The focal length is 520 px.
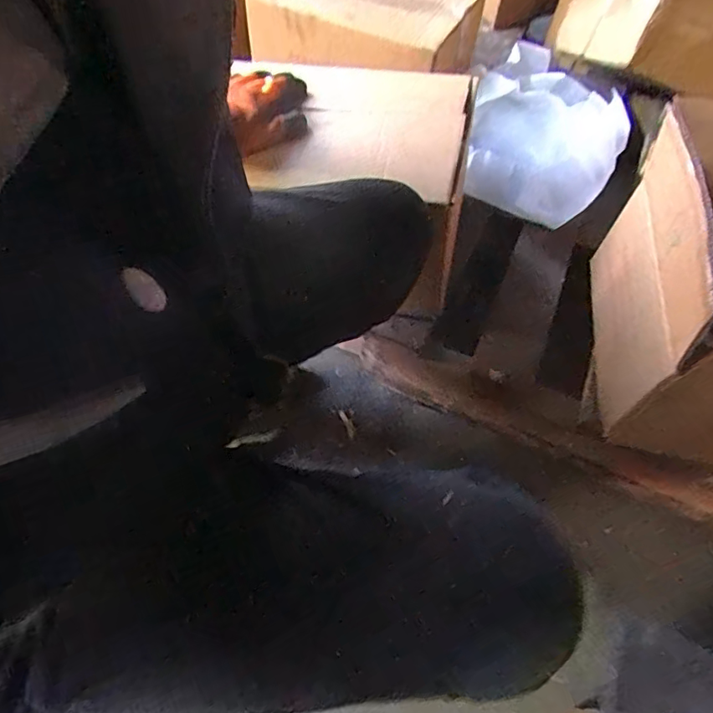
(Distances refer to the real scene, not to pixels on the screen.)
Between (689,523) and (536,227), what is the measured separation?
0.488 metres

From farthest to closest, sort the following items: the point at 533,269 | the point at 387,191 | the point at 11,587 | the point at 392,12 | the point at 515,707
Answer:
the point at 392,12, the point at 533,269, the point at 515,707, the point at 387,191, the point at 11,587

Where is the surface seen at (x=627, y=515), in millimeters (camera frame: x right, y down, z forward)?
(391, 229, 748)

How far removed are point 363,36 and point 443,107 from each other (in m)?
0.346

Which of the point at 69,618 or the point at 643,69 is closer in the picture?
the point at 69,618

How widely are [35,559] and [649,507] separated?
28.85 inches

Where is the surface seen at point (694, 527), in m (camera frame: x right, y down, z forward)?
(0.462, 0.234, 0.708)

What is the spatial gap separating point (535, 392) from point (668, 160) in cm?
32.8

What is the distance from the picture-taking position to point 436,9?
0.916 metres

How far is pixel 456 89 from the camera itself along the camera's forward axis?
666 millimetres

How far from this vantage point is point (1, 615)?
0.284m

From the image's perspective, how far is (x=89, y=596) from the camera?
0.310 metres

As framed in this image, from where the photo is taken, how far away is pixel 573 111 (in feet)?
2.949

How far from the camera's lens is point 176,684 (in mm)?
302

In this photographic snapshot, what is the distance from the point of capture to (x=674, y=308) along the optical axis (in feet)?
1.766

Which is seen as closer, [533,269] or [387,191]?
[387,191]

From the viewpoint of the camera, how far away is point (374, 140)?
62.9cm

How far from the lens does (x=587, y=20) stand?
1083 millimetres

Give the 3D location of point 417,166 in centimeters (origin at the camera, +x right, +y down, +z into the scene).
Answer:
(7.1, -22.2, 60.4)

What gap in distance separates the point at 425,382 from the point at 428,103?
374 millimetres

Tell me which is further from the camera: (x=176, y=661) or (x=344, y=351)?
(x=344, y=351)

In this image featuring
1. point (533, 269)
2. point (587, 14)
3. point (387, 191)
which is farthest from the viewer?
point (587, 14)

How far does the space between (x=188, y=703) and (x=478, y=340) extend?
58.5 cm
